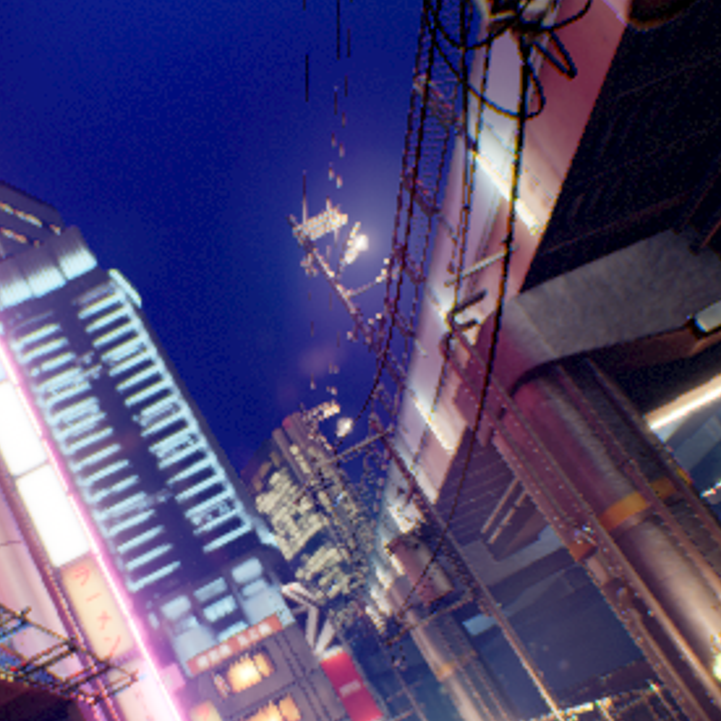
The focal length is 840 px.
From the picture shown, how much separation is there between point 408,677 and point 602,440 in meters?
49.2

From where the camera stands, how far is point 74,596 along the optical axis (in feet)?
78.0

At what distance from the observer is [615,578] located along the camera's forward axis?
1669 centimetres

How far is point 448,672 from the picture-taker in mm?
34927

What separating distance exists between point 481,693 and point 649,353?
73.1 feet

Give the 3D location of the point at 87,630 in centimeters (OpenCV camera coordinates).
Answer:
(-822, 817, 2331)

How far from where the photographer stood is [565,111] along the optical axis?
44.0ft

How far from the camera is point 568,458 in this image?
16.2 meters

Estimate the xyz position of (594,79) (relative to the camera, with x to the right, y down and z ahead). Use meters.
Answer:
(2.94, -3.52, 12.60)

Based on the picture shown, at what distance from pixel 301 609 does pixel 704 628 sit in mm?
35913

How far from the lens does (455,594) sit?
35919 millimetres

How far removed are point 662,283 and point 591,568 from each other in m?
5.51

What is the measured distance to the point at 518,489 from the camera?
30.7 metres

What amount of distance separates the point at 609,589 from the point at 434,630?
1980 cm

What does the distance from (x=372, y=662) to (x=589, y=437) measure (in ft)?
156

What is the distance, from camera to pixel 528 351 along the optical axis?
16.3m

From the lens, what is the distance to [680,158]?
16.4 m

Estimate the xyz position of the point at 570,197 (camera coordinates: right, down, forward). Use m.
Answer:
(3.21, -2.41, 14.81)
